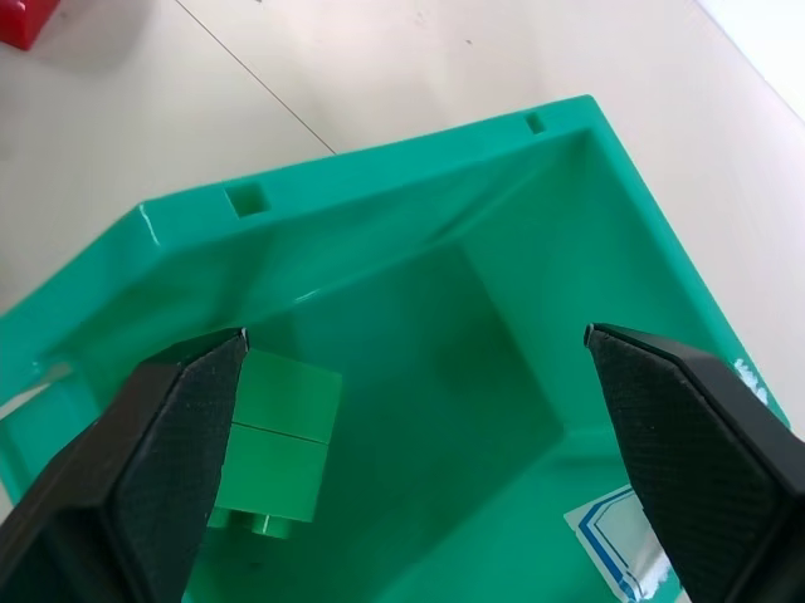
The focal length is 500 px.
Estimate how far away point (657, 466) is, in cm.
7.7
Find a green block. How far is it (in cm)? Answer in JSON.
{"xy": [289, 467], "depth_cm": 13.7}
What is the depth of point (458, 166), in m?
0.126
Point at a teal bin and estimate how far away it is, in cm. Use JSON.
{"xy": [437, 269], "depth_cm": 21.2}
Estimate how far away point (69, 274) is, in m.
0.090
